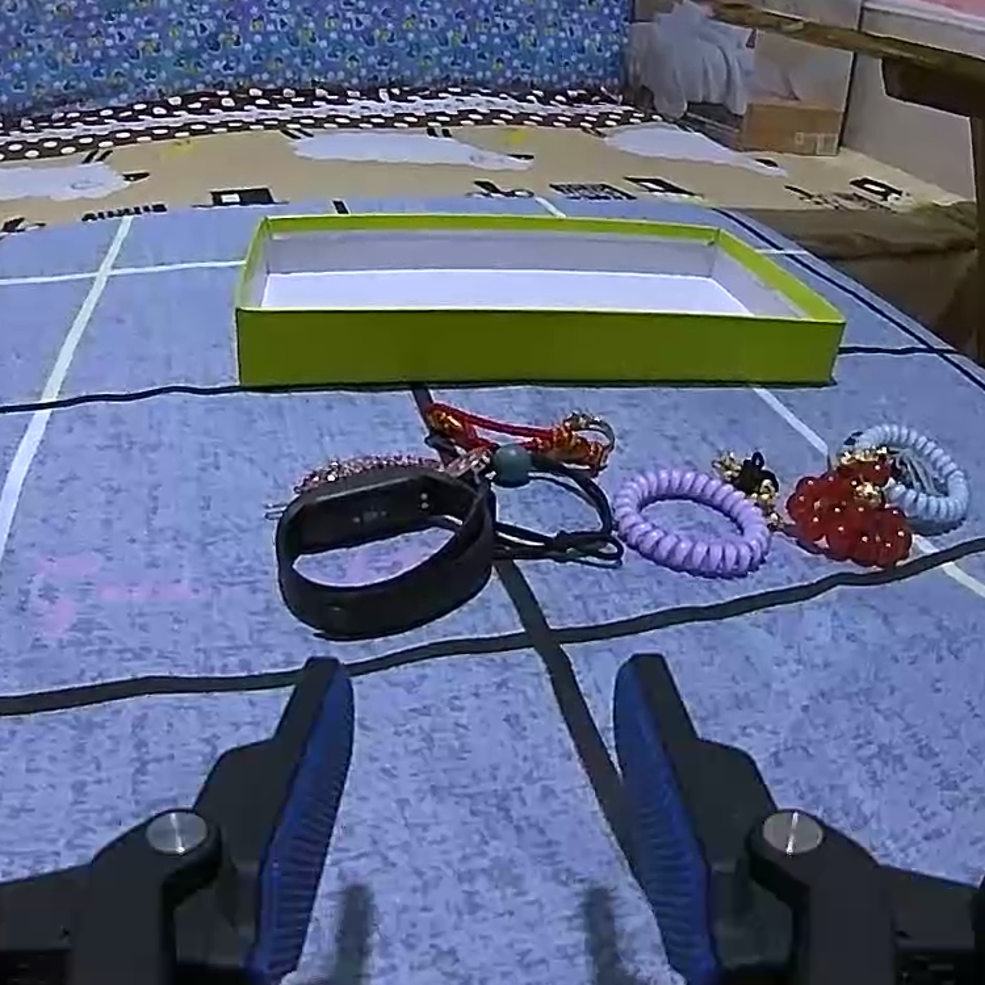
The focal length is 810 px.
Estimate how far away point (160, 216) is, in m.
0.540
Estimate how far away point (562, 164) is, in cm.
110.8
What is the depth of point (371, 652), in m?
0.205
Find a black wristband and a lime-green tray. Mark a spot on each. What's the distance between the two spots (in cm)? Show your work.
Black wristband: pixel (377, 504), depth ≈ 24.7 cm
Lime-green tray: pixel (459, 321), depth ≈ 32.4 cm
Gap in the image plane ≈ 7.4 cm
Depth gap = 32.4 - 24.7 = 7.7 cm
Distance = √(gap in the image plane² + depth gap²) = √(7.4² + 7.7²) = 10.7 cm
